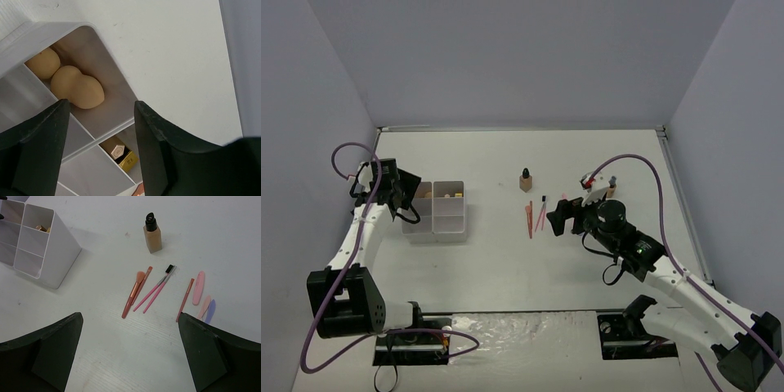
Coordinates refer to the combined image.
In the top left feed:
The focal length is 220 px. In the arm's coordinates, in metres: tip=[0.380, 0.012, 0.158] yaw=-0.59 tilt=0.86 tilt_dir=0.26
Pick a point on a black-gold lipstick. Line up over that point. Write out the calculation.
Black-gold lipstick: at (122, 153)
Spot straight below the gripper: (57, 80)
Offset right in the image: about 0.049 m
Offset up in the image: about -0.078 m
Image right, in the arm's axes = (cos(yaw), sin(yaw)) = (cos(-0.59), sin(-0.59)) = (0.831, -0.556)
Image up, in the arm's axes = (-sin(yaw), cos(yaw)) = (0.556, 0.831)
Move = offset right * image right + offset up * image up = 0.049 * (0.831, -0.556) + (-0.078) * (0.556, 0.831) = (-0.003, -0.092) m
New position = tip + move = (0.380, 0.012) + (-0.003, -0.092) = (0.377, -0.080) m
Length of the move = sqrt((-0.003)^2 + (-0.092)^2) = 0.092 m
Lined up before moving (within 0.02 m)? 0.092 >= 0.02, so no
